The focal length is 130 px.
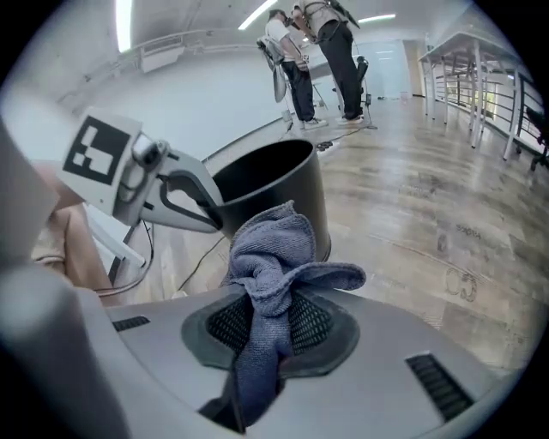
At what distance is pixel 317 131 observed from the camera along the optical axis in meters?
1.181

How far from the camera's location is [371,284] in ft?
0.710

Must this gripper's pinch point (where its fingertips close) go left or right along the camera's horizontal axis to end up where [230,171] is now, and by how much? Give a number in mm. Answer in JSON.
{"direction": "left", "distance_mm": 83}

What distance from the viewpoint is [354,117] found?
3.263ft

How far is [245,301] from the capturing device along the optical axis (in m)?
0.082

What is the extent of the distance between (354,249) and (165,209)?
0.375 metres

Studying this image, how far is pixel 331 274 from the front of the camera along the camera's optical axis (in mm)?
87

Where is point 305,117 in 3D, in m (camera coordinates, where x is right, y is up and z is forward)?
(0.406, 1.265, 1.360)

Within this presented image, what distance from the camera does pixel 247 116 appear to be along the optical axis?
2.937m

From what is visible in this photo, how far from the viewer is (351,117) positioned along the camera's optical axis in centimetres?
100.5

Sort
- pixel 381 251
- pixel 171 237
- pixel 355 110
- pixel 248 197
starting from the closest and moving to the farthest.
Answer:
pixel 248 197 < pixel 381 251 < pixel 171 237 < pixel 355 110

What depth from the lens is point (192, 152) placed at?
8.480 ft

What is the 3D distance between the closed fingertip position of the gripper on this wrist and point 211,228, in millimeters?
101

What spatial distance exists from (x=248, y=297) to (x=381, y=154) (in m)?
0.812

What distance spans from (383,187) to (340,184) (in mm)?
159

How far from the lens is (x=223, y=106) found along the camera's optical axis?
8.212ft

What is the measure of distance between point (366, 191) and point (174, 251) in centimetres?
93.3

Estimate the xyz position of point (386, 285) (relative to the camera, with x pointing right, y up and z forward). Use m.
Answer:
(0.234, -0.142, 0.199)

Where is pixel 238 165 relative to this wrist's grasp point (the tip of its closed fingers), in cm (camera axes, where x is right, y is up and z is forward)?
(-6.8, 16.3, 15.2)

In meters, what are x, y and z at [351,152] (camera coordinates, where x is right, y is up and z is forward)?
(0.446, 0.376, 0.631)

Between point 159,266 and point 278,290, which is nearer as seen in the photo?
point 278,290

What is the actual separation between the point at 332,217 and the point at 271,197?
1.013 ft

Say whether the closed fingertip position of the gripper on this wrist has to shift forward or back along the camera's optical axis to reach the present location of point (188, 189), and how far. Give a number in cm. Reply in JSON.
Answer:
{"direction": "forward", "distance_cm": 6.2}

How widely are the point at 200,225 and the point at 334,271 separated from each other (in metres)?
0.156

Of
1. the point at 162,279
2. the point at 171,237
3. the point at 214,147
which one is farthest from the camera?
the point at 214,147

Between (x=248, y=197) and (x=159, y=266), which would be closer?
(x=248, y=197)

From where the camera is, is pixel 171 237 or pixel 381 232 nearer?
pixel 381 232
